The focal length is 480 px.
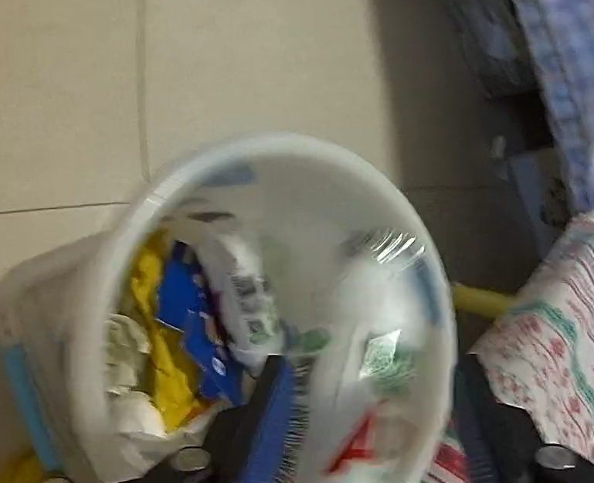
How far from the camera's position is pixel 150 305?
0.29 meters

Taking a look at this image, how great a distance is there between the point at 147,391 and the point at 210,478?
0.764 ft

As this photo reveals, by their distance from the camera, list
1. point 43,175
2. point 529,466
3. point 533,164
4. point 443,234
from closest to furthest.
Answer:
point 529,466 < point 43,175 < point 443,234 < point 533,164

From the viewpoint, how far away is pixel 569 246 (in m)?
0.41

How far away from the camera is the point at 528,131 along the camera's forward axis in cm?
98.1

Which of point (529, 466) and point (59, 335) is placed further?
point (59, 335)

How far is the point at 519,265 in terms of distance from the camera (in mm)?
944

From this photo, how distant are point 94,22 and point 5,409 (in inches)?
16.85

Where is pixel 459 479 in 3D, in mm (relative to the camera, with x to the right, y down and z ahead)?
(92, 142, 243)

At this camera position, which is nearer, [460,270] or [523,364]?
[523,364]

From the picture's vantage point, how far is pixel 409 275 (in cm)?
25.6

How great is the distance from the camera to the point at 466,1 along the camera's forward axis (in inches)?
34.32

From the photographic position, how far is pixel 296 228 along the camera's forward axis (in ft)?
0.94

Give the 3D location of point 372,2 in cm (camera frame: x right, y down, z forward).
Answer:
(12.3, -43.0, 76.9)

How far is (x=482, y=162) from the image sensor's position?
0.90 m

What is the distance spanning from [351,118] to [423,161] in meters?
0.17

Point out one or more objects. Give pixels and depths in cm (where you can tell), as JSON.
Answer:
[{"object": "red-and-green label", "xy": [359, 406]}, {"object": "white round plastic bin", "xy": [96, 298], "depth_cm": 14.7}, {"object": "tiled floor", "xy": [4, 35], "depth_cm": 41.7}]

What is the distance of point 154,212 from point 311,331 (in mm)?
188
